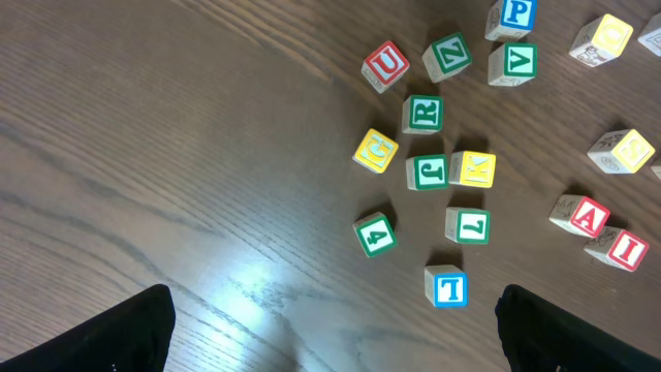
Q: In this picture, how far from the camera is the spot at <74, 143> in meters? No need to be exact.
A: About 0.32 meters from the camera.
Q: In this picture, how far from the camera is the spot at <401, 133> in meters? No need to be exact.
A: About 0.33 meters from the camera.
Q: In this picture, how far from the camera is the spot at <298, 142> in meters? No need to be exact.
A: About 0.33 meters from the camera.
Q: In this picture, how far from the camera is the spot at <248, 340> in meters? No need to be exact.
A: About 0.33 meters from the camera.
Q: In this picture, how far from the camera is the spot at <587, 17> in meters? No need to be exact.
A: About 0.33 meters from the camera.
Q: In this picture, how far from the camera is the spot at <62, 93> in meters? No need to be exact.
A: About 0.32 meters from the camera.
Q: If I drew a straight line from the spot at <298, 142> to the spot at <62, 93>, how long would it be in meters? No need to be exact.
A: Best guess: 0.23 meters.
Q: How far from the spot at <74, 143> is the spot at <248, 340> in meters? No need to be exact.
A: 0.26 meters or so.
